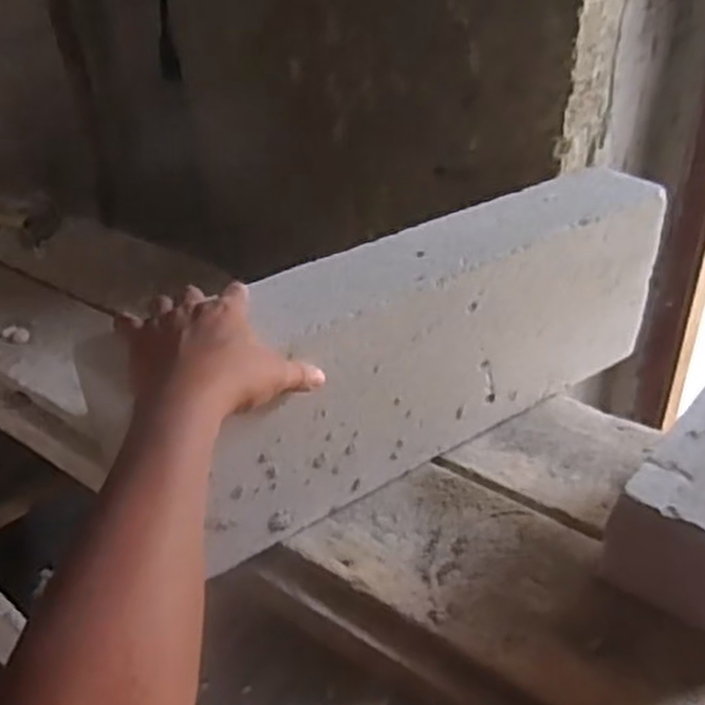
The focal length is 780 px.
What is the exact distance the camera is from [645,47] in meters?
1.011

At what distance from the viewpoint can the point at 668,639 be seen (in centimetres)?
57.1

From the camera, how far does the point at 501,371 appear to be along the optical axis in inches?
29.93

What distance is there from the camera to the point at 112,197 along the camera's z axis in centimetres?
167.9

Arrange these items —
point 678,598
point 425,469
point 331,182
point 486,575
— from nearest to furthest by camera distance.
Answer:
point 678,598 < point 486,575 < point 425,469 < point 331,182

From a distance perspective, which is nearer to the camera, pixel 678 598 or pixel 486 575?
pixel 678 598

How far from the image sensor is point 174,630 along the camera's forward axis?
376 millimetres

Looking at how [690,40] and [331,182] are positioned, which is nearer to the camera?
[690,40]

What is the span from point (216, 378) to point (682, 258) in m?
0.952

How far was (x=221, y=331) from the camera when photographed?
1.716 ft

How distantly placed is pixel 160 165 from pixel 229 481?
121.0 cm

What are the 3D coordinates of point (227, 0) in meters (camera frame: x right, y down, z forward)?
(-0.180, -0.503, 1.191)

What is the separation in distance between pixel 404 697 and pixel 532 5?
73.3cm

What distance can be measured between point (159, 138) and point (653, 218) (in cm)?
113.9

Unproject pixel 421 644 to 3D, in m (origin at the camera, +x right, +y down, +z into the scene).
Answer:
(0.053, 0.226, 0.580)

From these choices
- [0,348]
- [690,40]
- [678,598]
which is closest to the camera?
[678,598]

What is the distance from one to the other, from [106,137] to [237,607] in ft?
3.408

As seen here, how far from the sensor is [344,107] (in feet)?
3.765

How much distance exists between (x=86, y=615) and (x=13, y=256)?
0.963 m

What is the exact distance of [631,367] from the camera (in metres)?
1.344

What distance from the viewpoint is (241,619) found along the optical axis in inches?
67.40

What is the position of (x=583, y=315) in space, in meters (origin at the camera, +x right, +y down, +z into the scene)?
(0.238, -0.036, 0.809)

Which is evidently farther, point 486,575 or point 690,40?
point 690,40
